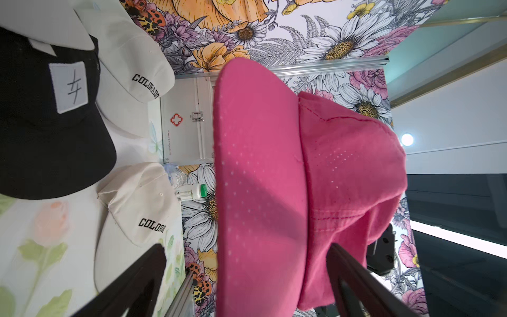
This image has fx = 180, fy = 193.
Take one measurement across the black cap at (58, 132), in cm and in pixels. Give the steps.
True size ≈ 15.4 cm
Opposite edges: (58, 46), (58, 196)
Apparent size = 196 − 46 = 150 px
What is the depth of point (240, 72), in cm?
8.1
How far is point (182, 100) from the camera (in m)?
0.565
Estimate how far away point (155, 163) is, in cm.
37.2
